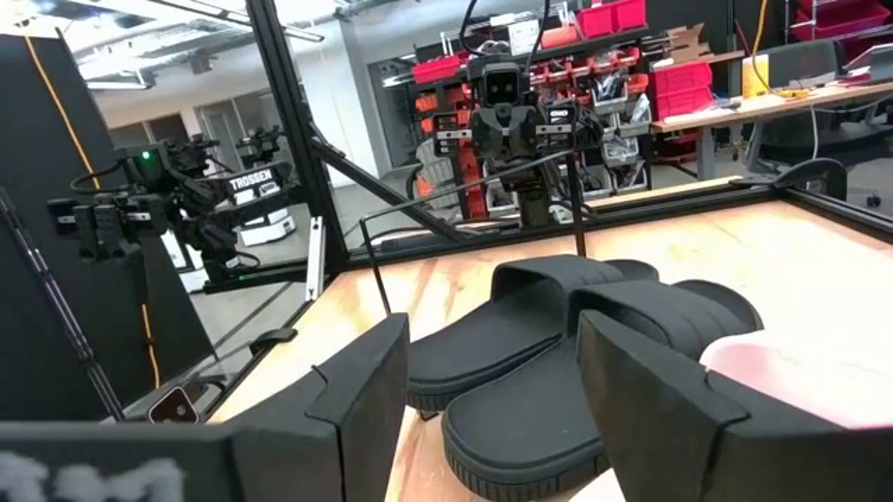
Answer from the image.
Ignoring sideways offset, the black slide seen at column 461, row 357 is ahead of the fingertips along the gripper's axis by 175 millimetres.
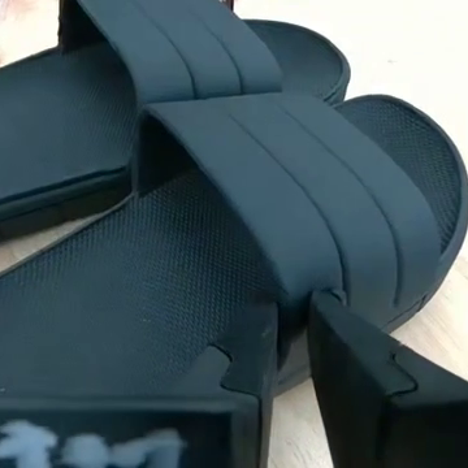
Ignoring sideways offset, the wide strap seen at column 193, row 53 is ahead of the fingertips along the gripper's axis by 78 millimetres.
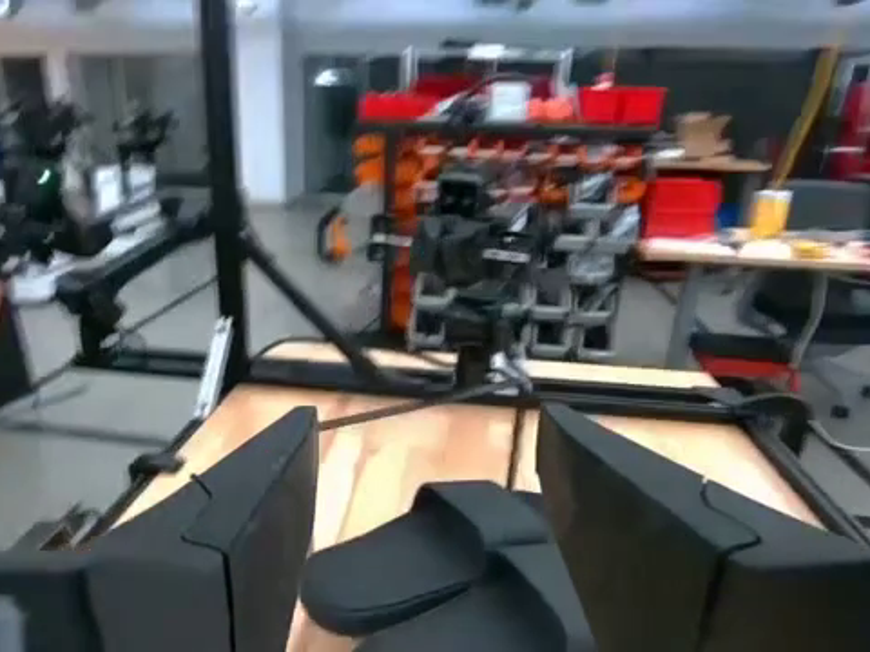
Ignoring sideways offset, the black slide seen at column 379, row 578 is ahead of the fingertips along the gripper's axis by 237 millimetres.
